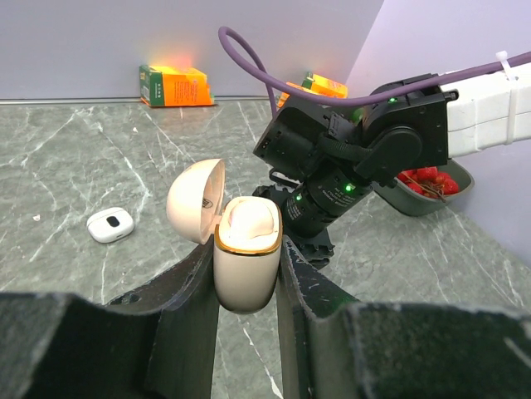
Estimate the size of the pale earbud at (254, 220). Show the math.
Actual size ≈ 1.4 cm
Endpoints: (229, 220), (273, 220)
Apparent size = 273 − 229 = 44 px
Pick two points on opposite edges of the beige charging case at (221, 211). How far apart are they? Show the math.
Actual size ≈ 5.2 cm
Endpoints: (192, 164), (272, 293)
Apparent size = √((272 − 192)² + (293 − 164)²) = 152 px
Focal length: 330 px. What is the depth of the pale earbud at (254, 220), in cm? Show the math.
Distance = focal length × actual size / apparent size = 330 × 1.4 / 44 = 10.5 cm
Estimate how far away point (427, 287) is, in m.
0.526
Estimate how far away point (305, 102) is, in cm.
29.5
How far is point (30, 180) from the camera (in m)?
0.455
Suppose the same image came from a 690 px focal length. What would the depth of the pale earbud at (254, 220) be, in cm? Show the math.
Distance = focal length × actual size / apparent size = 690 × 1.4 / 44 = 22.0 cm
